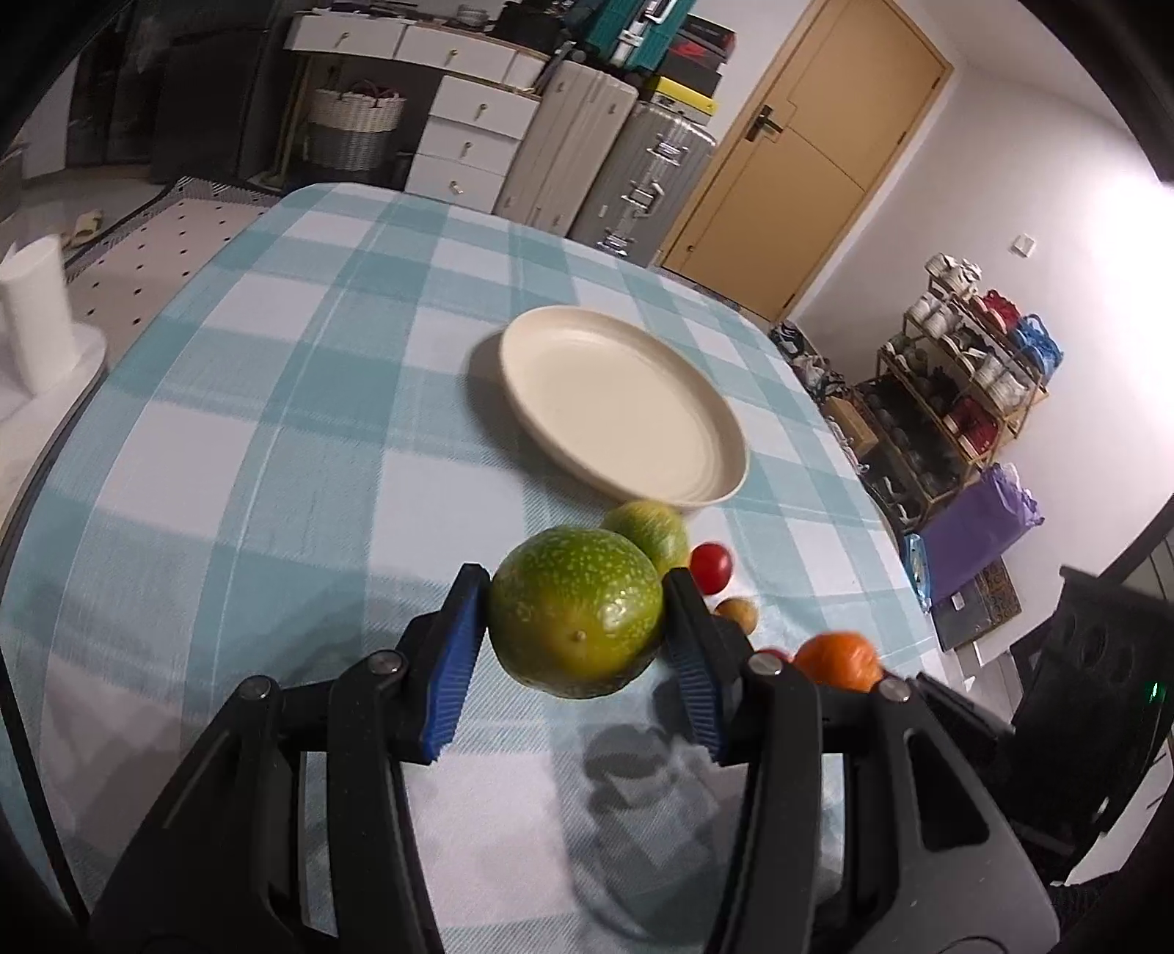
1. open gripper how much for the speckled green fruit @ column 577, row 601?
The width across the speckled green fruit @ column 577, row 601 works out to 4.3 cm.
2. From the camera's point of view, which is nearer: the round cream plate @ column 605, row 395 or the speckled green fruit @ column 577, row 601?
Of the round cream plate @ column 605, row 395 and the speckled green fruit @ column 577, row 601, nearest the camera position is the speckled green fruit.
3. what's the real distance the speckled green fruit @ column 577, row 601 to the round cream plate @ column 605, row 395
The straight-line distance between the speckled green fruit @ column 577, row 601 and the round cream plate @ column 605, row 395 is 24.4 cm.
